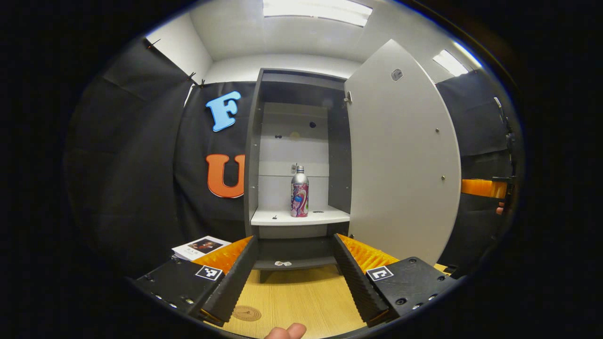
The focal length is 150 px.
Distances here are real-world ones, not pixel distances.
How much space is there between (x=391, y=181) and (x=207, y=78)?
1.709m

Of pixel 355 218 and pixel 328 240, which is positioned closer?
pixel 355 218

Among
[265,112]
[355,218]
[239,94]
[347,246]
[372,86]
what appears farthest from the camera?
[239,94]

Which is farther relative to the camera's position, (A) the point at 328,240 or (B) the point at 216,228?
(B) the point at 216,228

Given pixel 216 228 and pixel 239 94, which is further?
pixel 239 94

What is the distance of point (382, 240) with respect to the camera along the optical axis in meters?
0.300

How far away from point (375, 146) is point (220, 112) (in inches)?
37.74

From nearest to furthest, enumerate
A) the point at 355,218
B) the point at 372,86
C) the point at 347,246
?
the point at 347,246 < the point at 372,86 < the point at 355,218

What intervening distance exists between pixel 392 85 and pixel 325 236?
74.5cm

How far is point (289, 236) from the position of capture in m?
0.655

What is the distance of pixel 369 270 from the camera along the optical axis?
2.80 inches

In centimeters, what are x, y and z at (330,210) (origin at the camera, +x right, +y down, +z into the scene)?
(13.1, 18.6, 59.6)

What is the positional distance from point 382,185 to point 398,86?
280mm

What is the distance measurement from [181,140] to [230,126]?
0.353m

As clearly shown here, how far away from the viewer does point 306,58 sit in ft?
4.240

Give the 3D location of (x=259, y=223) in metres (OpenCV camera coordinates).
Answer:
(-0.117, 0.178, 0.409)

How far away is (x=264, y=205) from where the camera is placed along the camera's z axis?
0.682 meters

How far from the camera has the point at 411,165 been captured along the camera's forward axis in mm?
245

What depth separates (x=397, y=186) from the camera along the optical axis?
0.928 feet

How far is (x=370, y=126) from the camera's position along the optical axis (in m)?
0.375

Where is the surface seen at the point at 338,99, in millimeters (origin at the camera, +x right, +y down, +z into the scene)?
(170, -352, 573)

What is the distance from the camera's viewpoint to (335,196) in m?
0.637

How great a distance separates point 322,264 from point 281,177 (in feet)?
1.501
